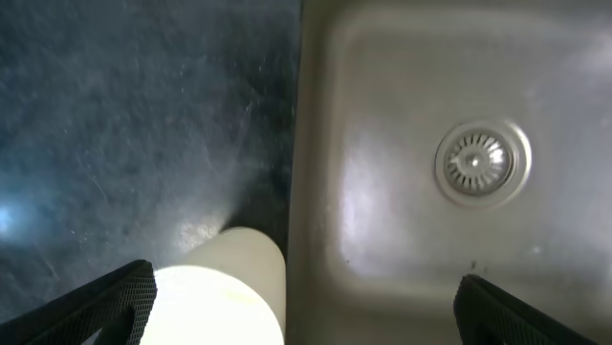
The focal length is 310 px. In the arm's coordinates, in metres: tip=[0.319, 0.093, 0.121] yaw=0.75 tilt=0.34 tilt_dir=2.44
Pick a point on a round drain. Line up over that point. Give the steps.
Round drain: pixel (483, 156)
Going straight down, the gripper lands at: (317, 163)
Gap right in the picture ≈ 0.215 m
Gap up in the picture ≈ 0.013 m
Picture right, in the arm's axes = (cos(yaw), sin(yaw)) = (cos(0.75), sin(0.75)) = (0.732, 0.682)
Picture up, in the arm's axes = (-sin(yaw), cos(yaw)) = (-0.682, 0.732)
Move = gap right × picture right + gap up × picture up = 0.215 × (0.732, 0.682) + 0.013 × (-0.682, 0.732) = (0.149, 0.156) m
Target = tip + move = (0.319, 0.093) + (0.149, 0.156) = (0.468, 0.249) m
Length of the move = √(0.149² + 0.156²) = 0.216 m
Lined up already (within 0.02 m)? 0.216 ≥ 0.02, so no
